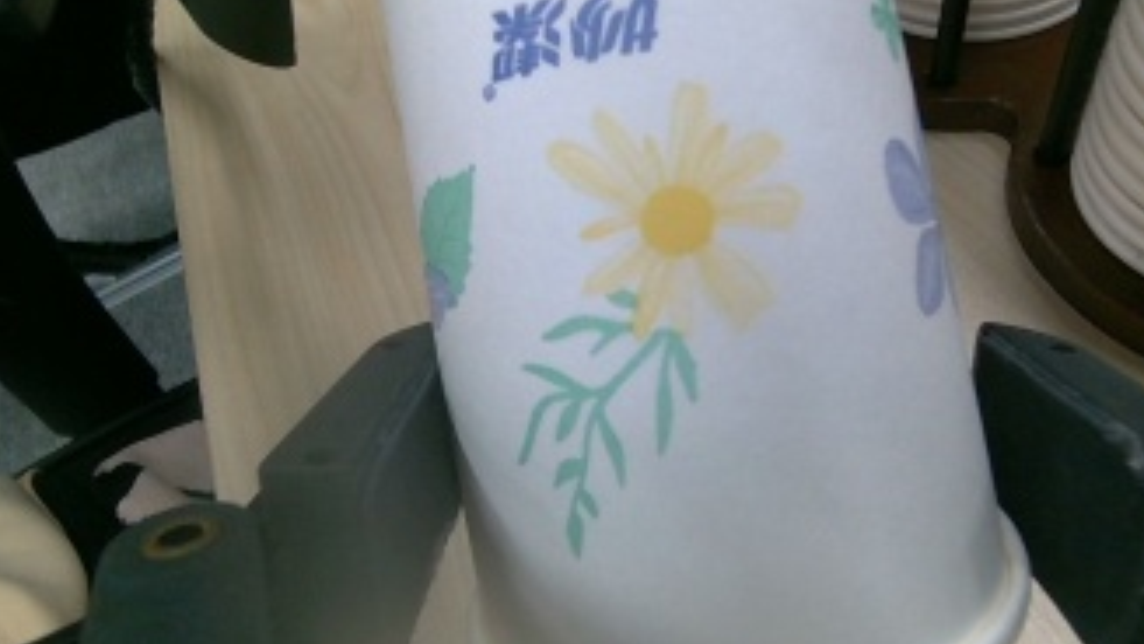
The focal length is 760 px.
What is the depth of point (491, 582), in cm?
6.6
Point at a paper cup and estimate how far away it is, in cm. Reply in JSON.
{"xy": [750, 561], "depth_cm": 5.5}
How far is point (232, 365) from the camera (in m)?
0.210
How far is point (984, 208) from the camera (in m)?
0.190
